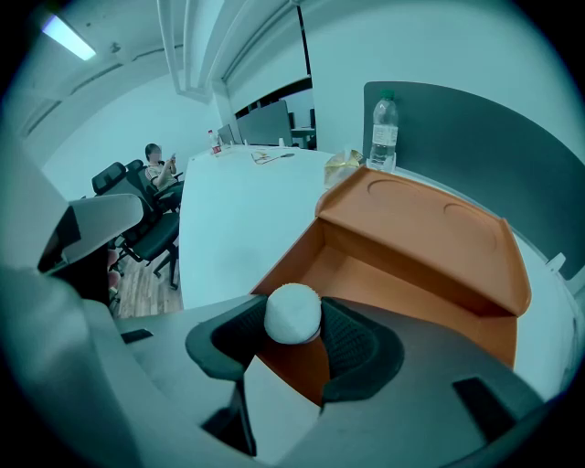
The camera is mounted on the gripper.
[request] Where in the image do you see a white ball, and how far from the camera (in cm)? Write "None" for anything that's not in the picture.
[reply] [293, 314], 8.9 cm
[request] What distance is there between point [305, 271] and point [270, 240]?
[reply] Around 9.0 cm
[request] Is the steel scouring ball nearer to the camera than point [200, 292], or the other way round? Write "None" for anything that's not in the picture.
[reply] None
